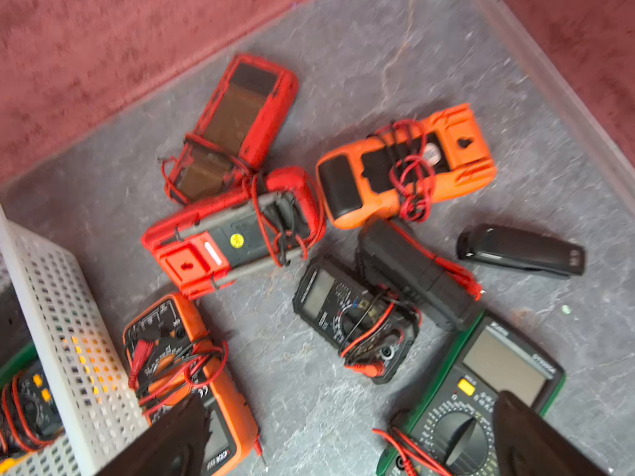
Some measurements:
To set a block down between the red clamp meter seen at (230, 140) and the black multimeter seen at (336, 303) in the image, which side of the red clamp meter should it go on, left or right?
Right.

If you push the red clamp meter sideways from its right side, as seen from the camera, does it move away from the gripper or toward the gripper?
Away from the gripper.

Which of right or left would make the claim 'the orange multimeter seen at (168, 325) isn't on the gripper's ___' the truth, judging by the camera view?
Right.

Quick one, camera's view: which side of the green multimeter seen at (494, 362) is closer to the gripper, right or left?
Left.

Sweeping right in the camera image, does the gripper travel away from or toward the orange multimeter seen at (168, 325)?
Away from.

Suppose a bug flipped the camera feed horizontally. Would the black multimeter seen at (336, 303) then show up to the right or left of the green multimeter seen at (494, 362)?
Right.

